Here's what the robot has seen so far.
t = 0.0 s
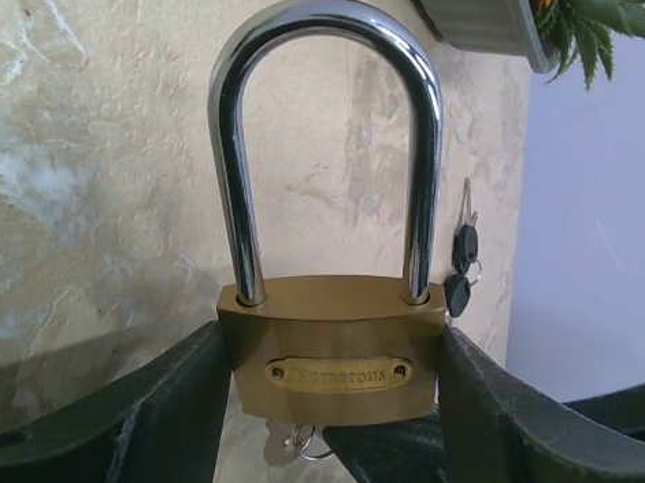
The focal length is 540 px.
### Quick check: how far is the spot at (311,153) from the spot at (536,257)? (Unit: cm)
47.6

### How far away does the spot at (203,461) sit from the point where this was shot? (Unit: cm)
12.7

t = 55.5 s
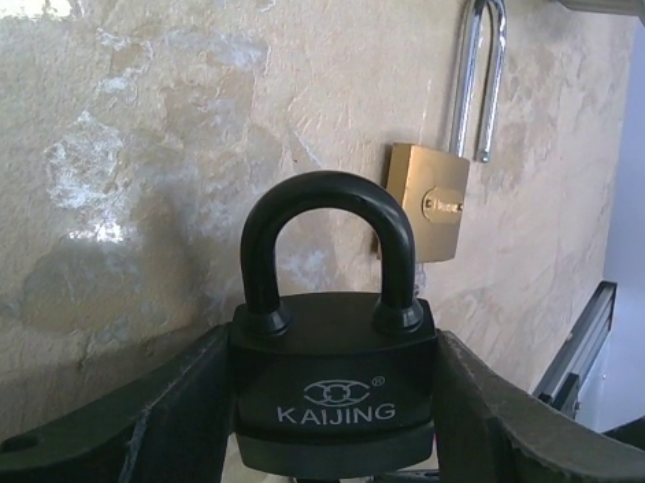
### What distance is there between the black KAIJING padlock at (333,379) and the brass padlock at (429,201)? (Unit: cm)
10.0

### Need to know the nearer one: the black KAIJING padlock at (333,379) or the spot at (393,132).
black KAIJING padlock at (333,379)

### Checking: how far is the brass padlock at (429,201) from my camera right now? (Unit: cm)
20.6

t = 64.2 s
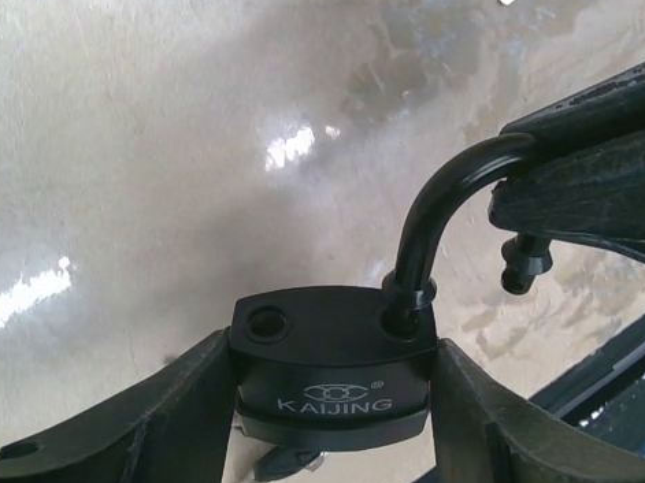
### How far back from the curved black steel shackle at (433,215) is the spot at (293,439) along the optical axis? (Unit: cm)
3.1

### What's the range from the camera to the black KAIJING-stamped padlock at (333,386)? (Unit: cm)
13.0

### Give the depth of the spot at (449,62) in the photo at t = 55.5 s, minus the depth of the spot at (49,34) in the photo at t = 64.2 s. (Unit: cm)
7.7

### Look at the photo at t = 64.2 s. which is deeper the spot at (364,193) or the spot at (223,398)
spot at (364,193)

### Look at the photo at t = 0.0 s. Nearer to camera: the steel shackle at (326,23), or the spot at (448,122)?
steel shackle at (326,23)

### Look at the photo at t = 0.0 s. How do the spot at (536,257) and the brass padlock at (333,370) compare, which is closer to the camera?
brass padlock at (333,370)

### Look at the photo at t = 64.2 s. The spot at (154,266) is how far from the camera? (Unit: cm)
18.6

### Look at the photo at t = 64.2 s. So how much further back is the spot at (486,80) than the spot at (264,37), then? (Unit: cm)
3.1

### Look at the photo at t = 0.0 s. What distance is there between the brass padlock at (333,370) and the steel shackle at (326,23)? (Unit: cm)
8.1

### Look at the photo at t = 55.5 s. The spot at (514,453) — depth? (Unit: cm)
6.9

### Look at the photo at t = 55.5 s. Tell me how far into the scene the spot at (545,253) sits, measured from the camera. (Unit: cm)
41.1

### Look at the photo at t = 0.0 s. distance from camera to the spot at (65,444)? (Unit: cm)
7.5

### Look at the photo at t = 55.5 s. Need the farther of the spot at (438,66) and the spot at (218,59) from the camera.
spot at (438,66)

